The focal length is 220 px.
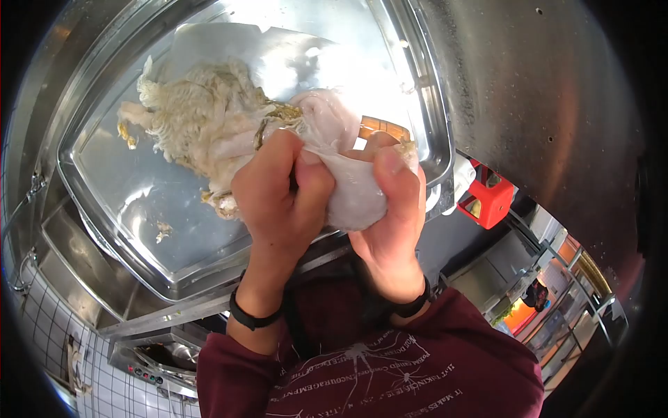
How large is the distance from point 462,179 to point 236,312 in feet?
3.87

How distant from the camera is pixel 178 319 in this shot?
0.41 m

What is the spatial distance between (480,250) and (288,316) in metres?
2.59

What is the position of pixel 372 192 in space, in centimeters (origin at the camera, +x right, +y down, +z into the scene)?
(2.9, -0.7, 13.0)

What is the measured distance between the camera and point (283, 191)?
0.13m

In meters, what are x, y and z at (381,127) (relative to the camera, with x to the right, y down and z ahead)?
(0.073, -0.098, 0.256)

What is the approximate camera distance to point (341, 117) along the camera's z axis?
0.23 metres

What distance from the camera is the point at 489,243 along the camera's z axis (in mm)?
2029

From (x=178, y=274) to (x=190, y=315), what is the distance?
0.18 m

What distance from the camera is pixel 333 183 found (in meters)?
0.13

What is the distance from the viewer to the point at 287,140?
122 mm

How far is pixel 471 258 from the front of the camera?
6.810 ft

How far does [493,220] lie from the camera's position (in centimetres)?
113.7

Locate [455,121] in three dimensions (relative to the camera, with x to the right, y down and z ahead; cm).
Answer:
(21.4, -13.4, 28.5)

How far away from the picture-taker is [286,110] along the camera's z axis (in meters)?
0.21
